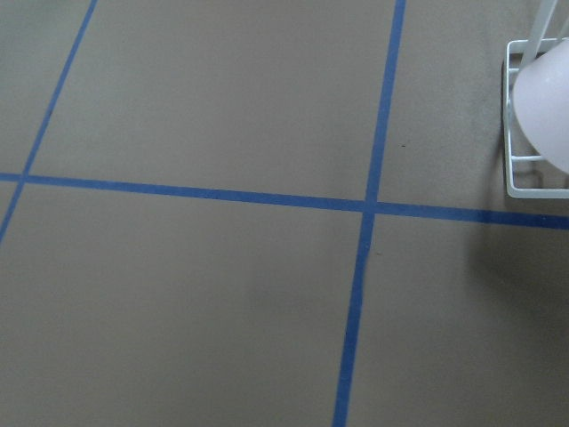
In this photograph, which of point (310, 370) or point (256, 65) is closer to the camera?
point (310, 370)

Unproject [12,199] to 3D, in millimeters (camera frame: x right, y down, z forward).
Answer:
(-309, -14, 462)

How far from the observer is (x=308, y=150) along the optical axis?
371mm

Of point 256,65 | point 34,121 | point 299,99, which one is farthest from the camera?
point 34,121

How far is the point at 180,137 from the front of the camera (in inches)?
16.56

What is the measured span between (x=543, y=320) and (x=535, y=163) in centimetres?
11.4

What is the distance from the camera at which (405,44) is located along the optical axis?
378mm

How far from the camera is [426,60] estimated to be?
1.201 ft

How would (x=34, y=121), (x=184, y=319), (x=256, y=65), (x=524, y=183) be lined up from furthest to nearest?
(x=34, y=121), (x=256, y=65), (x=184, y=319), (x=524, y=183)

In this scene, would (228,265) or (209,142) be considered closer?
(228,265)

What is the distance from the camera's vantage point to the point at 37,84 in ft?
1.700

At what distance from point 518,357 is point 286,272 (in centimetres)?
17.3

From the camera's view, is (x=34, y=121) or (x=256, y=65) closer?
(x=256, y=65)

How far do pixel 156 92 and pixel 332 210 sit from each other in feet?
0.809

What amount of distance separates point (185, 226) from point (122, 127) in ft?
0.495

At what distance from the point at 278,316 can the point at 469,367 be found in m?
0.141

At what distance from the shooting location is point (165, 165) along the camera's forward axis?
41.4cm

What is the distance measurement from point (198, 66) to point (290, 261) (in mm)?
245

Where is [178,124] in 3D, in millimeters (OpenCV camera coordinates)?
(-111, -90, 427)

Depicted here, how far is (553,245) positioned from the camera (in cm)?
28.7

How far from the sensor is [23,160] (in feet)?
1.571

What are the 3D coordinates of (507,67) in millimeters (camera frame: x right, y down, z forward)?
(178, -116, 329)

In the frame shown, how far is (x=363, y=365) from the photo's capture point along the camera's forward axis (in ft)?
0.976
